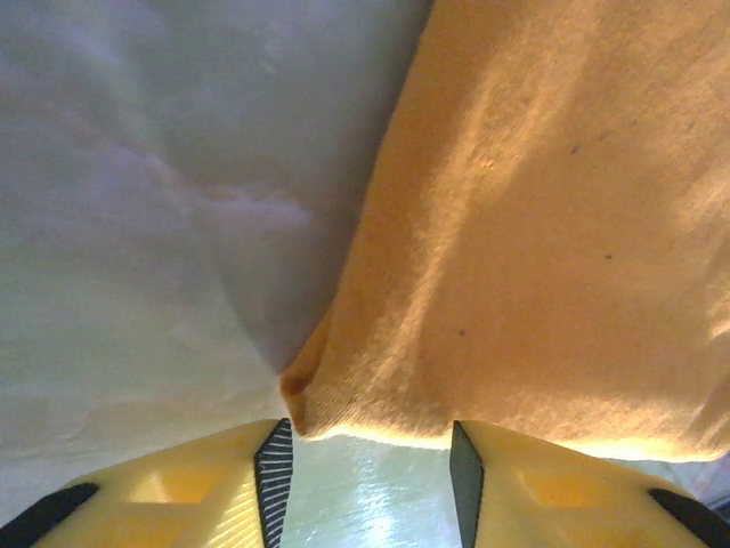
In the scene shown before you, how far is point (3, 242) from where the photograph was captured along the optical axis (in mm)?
61

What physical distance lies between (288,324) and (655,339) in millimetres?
112

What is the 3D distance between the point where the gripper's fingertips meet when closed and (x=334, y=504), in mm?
46

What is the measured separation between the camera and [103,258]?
0.067 metres

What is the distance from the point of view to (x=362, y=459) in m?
0.120

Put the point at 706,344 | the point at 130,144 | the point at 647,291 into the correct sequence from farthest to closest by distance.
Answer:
the point at 706,344, the point at 647,291, the point at 130,144

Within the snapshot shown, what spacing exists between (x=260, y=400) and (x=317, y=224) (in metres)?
0.040

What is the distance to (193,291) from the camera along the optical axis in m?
0.076

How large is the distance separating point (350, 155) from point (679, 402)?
0.471 ft

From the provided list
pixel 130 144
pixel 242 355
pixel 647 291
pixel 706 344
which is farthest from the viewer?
pixel 706 344

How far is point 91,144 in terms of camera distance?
0.060 metres

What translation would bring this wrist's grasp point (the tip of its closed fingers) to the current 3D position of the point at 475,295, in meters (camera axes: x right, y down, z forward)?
(0.023, -0.025, 0.001)

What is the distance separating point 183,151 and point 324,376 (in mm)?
47

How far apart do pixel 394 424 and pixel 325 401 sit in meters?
0.017

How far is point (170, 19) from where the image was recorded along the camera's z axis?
5.8cm

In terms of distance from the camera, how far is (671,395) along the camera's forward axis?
5.71 inches

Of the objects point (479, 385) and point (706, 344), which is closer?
point (479, 385)

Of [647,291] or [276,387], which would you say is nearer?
[276,387]

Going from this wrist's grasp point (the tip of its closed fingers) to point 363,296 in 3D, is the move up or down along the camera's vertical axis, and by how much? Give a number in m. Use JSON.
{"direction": "up", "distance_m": 0.026}

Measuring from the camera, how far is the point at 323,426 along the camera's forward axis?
88mm

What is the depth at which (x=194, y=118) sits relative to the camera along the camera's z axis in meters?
0.065

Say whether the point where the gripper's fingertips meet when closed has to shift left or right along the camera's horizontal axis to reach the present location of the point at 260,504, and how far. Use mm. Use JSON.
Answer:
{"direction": "left", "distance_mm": 18}

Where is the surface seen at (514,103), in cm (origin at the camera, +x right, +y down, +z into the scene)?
(2.6, -3.0, 7.8)

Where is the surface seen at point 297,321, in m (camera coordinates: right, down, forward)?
(-0.014, 0.010, 0.090)

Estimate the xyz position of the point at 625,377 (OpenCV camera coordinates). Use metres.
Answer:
(0.076, 0.030, 0.129)

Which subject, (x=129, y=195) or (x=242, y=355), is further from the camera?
(x=242, y=355)

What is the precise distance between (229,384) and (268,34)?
0.206 feet
